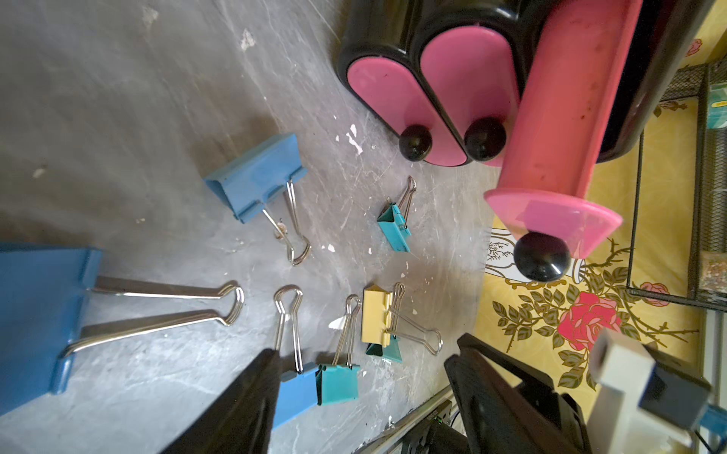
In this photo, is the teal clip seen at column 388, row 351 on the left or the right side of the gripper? Right
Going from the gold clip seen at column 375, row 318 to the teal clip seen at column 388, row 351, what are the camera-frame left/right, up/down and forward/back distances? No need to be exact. Right 2 cm; down 4 cm; forward 2 cm
